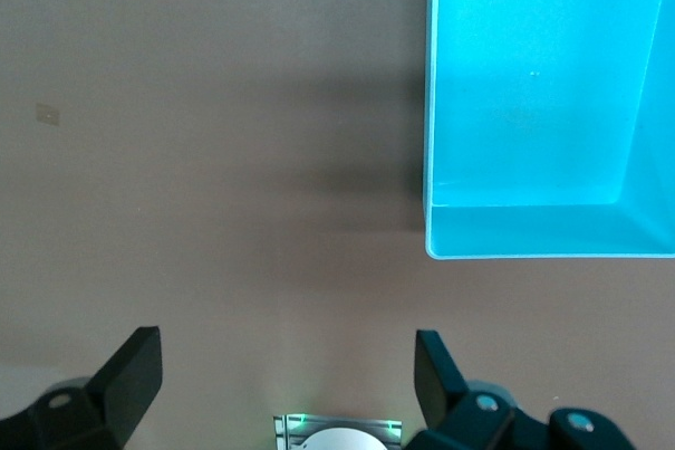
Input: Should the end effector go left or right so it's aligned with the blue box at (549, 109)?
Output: Pretty sure it's right.
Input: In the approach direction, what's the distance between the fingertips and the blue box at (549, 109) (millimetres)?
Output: The blue box at (549, 109) is 306 millimetres ahead.
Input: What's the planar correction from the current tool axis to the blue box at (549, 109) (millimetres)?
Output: Move the gripper 258 millimetres to the right and 104 millimetres up.
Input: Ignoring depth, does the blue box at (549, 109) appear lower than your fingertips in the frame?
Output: No.
